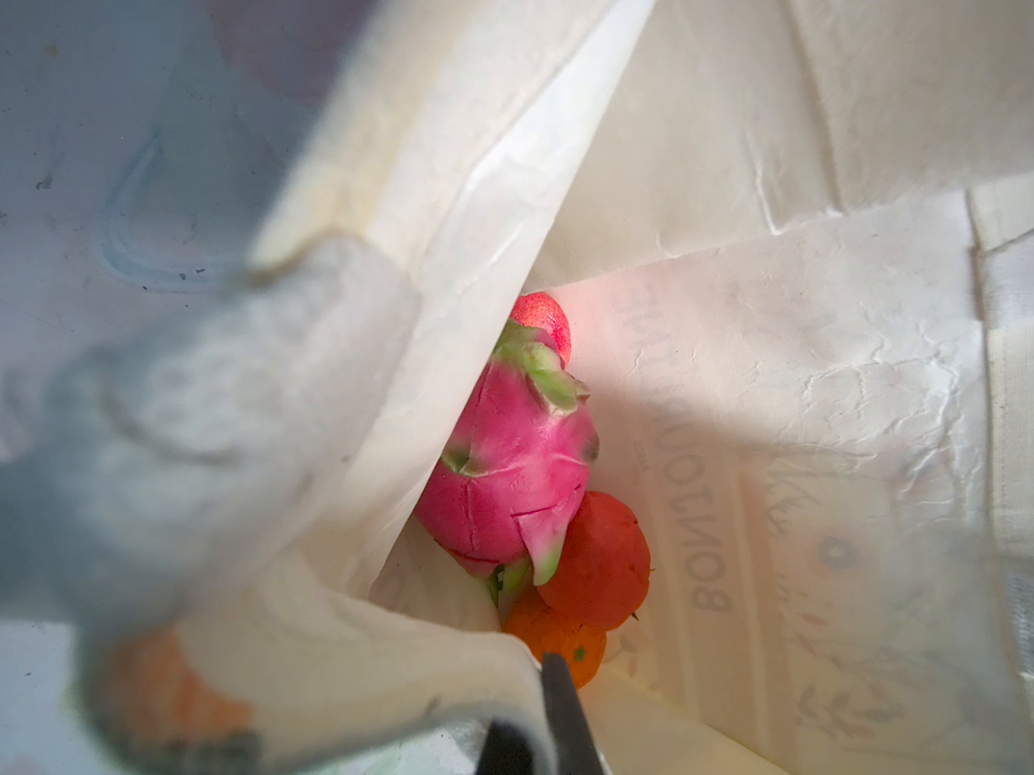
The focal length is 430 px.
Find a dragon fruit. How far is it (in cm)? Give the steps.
Location: (505, 488)
Edge pixels: (468, 571), (567, 372)
Size in the image = sqrt((567 - 468)**2 + (571 - 372)**2) = 222 px
Physical size ~ 8.4 cm
Distance from the camera = focal length * physical size / size in the image = 430 * 8.4 / 222 = 16.3 cm
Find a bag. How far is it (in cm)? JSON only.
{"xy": [841, 308], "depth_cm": 20.2}
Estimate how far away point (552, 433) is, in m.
0.165
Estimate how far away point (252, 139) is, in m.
0.245
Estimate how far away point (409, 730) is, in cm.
6.7
